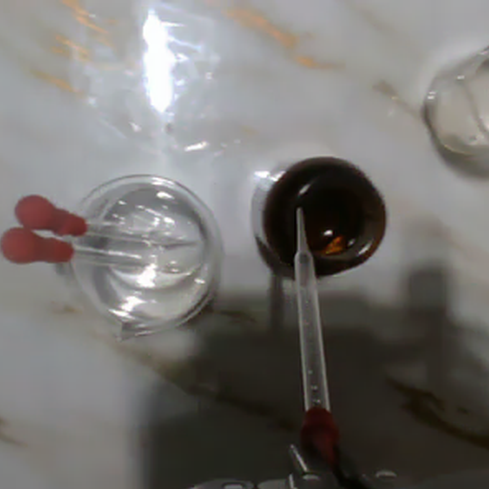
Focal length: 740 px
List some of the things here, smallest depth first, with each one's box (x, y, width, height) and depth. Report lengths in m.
- brown glass bottle: [262, 158, 125, 117], 0.323 m
- clear glass beaker: [61, 175, 161, 164], 0.418 m

